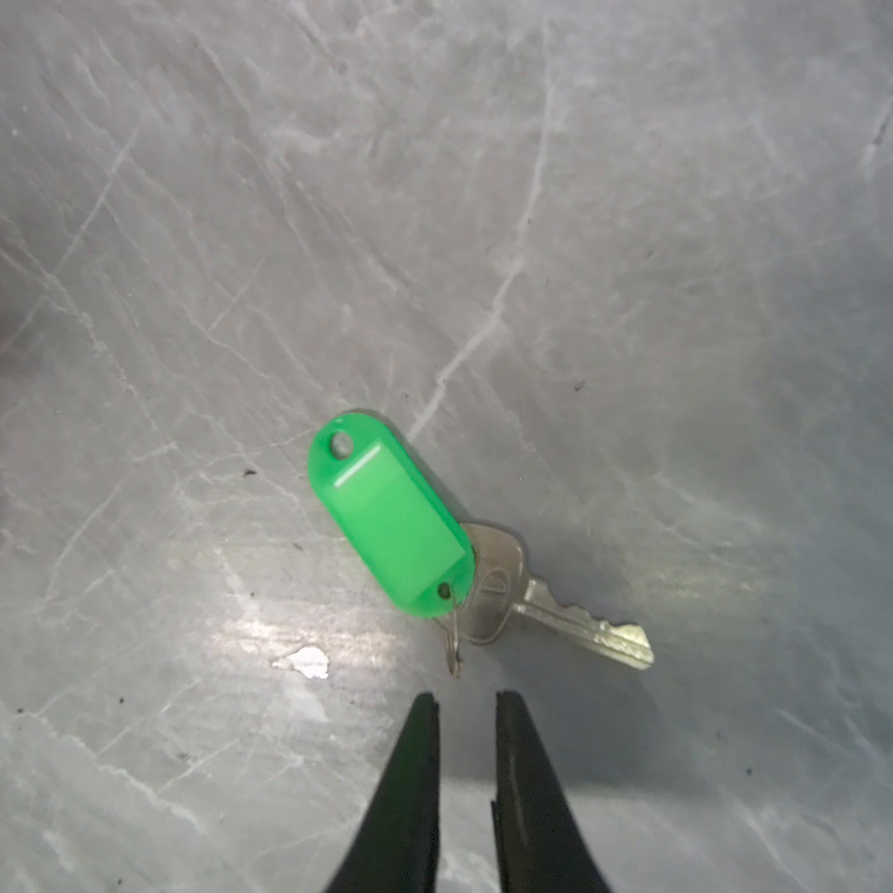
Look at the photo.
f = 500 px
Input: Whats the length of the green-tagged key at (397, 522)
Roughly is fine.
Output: 2 inches.
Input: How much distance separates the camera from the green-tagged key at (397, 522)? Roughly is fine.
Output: 4 inches.
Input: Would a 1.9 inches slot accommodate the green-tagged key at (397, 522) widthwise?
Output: Yes.
